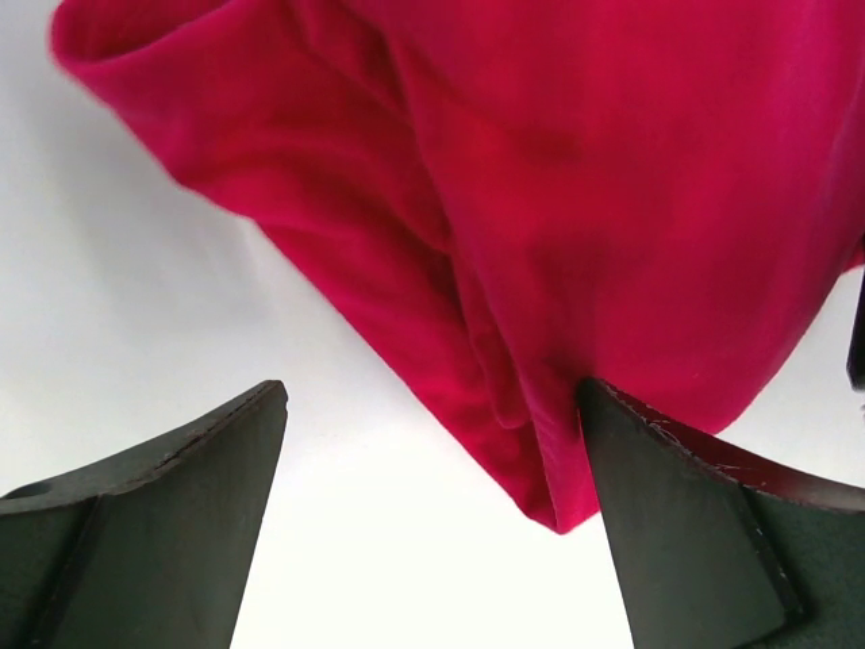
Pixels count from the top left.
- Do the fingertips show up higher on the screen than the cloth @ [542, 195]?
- No
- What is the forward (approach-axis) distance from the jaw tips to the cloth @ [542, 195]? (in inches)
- 1.1 in
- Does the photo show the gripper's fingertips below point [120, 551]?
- No
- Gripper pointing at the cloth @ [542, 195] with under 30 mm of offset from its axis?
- No
